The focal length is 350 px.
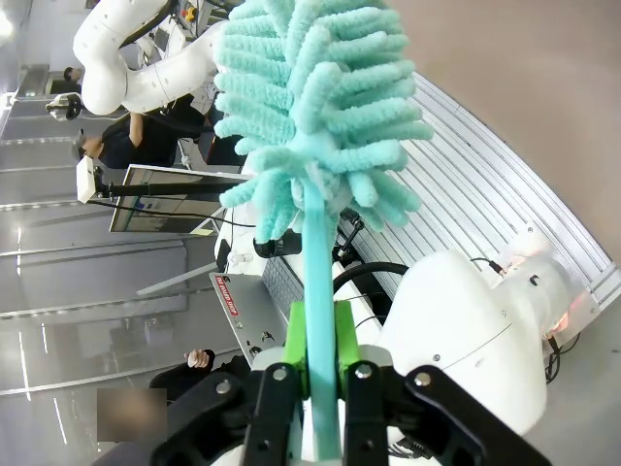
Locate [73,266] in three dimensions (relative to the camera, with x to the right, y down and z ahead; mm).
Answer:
(-2394, 272, 2996)

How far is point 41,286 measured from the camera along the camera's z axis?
8.858 feet

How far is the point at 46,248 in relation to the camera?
9.659 ft

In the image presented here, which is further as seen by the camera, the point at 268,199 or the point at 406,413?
the point at 268,199

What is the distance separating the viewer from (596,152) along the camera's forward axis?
15.73 inches

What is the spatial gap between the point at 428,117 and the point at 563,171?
275mm

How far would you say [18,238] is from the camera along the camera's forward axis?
2.814m

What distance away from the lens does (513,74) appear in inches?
19.03

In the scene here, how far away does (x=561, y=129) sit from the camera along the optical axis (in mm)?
438

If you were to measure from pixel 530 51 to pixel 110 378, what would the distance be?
3.308m

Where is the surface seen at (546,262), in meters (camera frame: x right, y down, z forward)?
(0.351, 0.034, 0.439)

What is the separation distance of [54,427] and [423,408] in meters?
3.097

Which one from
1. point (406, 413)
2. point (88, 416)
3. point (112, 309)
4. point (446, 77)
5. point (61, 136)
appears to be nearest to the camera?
point (406, 413)

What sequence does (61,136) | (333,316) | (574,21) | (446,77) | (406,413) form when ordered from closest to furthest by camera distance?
1. (406,413)
2. (333,316)
3. (574,21)
4. (446,77)
5. (61,136)

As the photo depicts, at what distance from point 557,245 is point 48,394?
3255mm

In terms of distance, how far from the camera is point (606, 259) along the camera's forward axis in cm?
39.9

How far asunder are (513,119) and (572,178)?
140 millimetres

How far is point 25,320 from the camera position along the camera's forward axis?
2.422 meters

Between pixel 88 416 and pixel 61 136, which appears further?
pixel 61 136

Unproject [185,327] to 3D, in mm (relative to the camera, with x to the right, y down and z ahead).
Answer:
(-1185, 841, 3152)

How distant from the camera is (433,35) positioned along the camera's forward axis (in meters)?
0.583

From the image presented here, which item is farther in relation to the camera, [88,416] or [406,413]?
[88,416]
